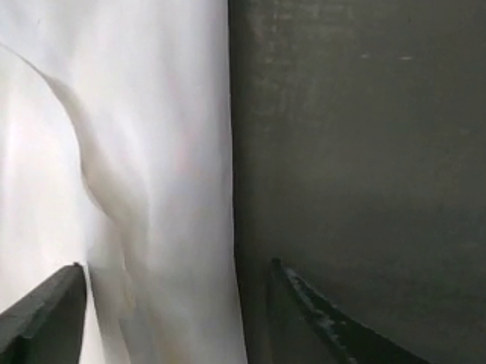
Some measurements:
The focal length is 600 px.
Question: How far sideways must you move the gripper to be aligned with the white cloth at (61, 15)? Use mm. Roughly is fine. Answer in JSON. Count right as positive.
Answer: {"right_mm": -28}

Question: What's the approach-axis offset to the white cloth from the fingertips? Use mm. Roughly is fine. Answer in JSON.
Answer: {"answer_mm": 47}

